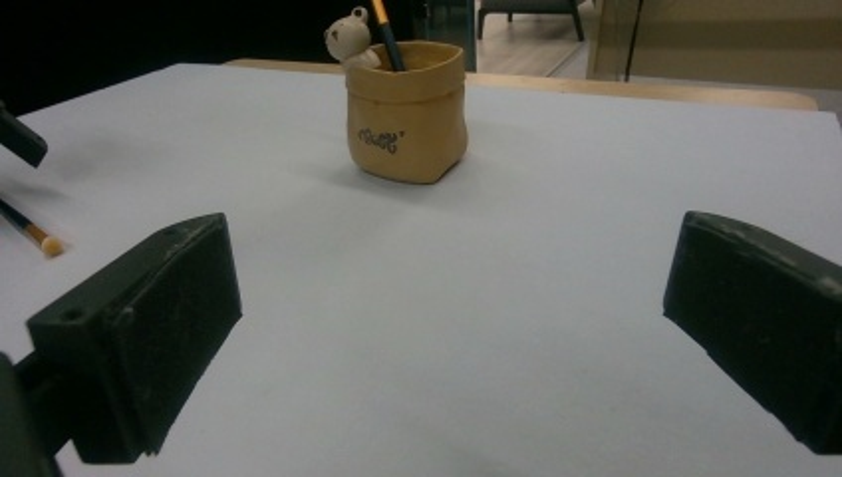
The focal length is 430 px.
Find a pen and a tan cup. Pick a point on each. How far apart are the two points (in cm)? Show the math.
Pen: pixel (394, 52), depth ≈ 29.8 cm
Tan cup: pixel (408, 130), depth ≈ 27.2 cm
Difference in the image plane ≈ 6.1 cm
Depth difference = 29.8 - 27.2 = 2.6 cm
Distance = sqrt(difference in the image plane^2 + depth difference^2) = sqrt(6.1^2 + 2.6^2) = 6.6 cm
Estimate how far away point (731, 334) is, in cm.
7.4
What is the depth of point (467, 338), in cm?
18.6
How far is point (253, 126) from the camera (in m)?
0.423
